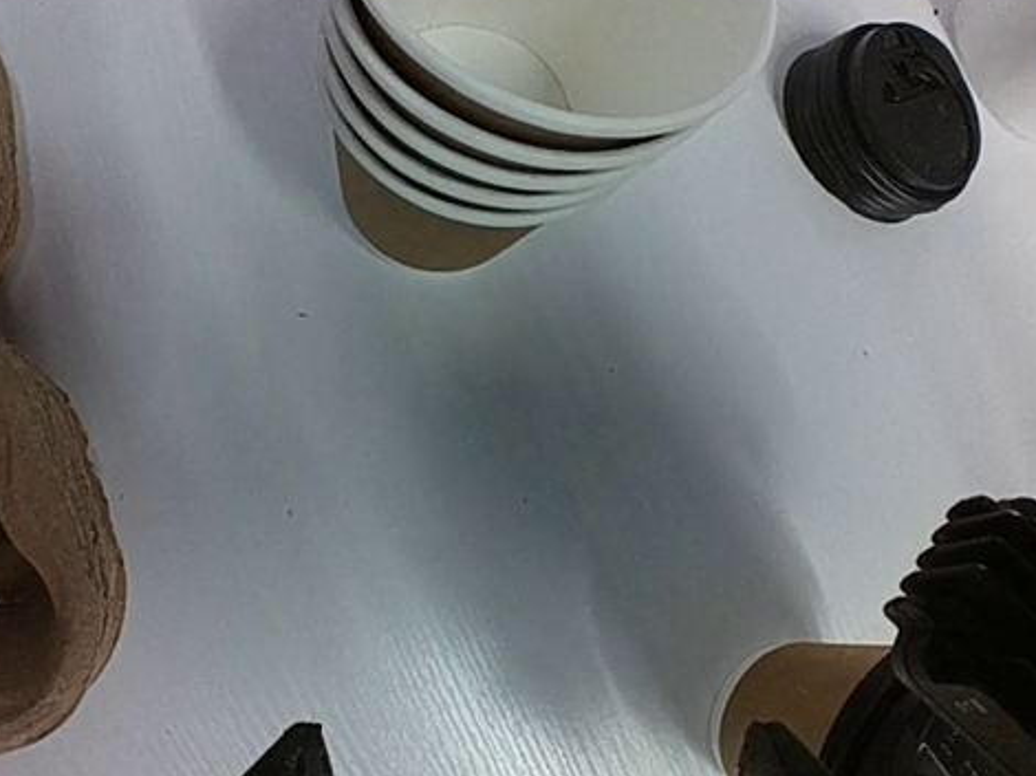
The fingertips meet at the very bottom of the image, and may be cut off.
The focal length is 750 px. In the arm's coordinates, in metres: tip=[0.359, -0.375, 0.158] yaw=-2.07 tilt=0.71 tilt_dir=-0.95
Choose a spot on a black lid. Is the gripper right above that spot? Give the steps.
Black lid: at (880, 109)
Where the gripper would land: (384, 619)
Error right in the image: about 0.189 m
Error up in the image: about 0.197 m
Image right, in the arm's axes = (cos(yaw), sin(yaw)) = (cos(-2.07), sin(-2.07)) = (-0.479, -0.878)
Image up, in the arm's axes = (-sin(yaw), cos(yaw)) = (0.878, -0.479)
Move = error right * image right + error up * image up = 0.189 * (-0.479, -0.878) + 0.197 * (0.878, -0.479) = (0.082, -0.260) m
Goal = tip + move = (0.359, -0.375) + (0.082, -0.260) = (0.441, -0.635) m
Distance to move = sqrt(0.082^2 + (-0.260)^2) = 0.273 m
Lined up (within 0.02 m)? 0.273 >= 0.02, so no
